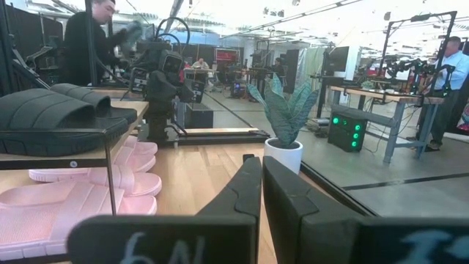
What's the z-distance of the pink slide @ column 42, row 208 from the camera?
It's roughly 36.6 cm from the lens.
Camera view: the pink slide @ column 42, row 208 left or right of the gripper?
Should be left.
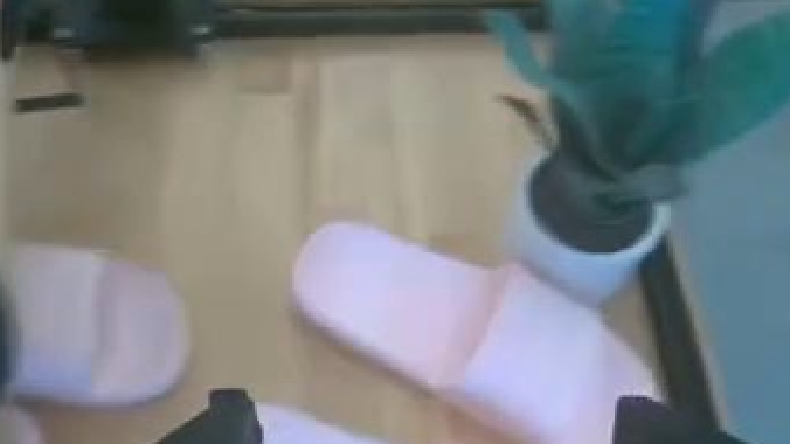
What's the z-distance of the small potted plant from the camera?
It's roughly 39.8 cm from the lens.
Camera view: the pale pink slide @ column 101, row 314 left or right of the gripper?
Should be left.
